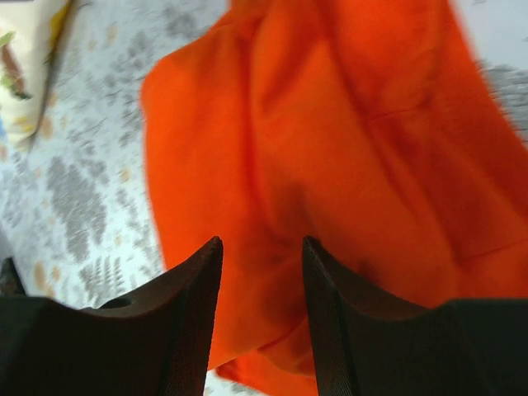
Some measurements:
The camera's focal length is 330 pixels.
Operator: So how far away from us is the orange cloth @ (340, 121) in this picture? (in inches) Round it.
Robot: Depth: 6 in.
Operator: Based on this wrist cam shot, is the orange cloth @ (340, 121) left of where the TCP is now? Return a boolean.
Robot: false
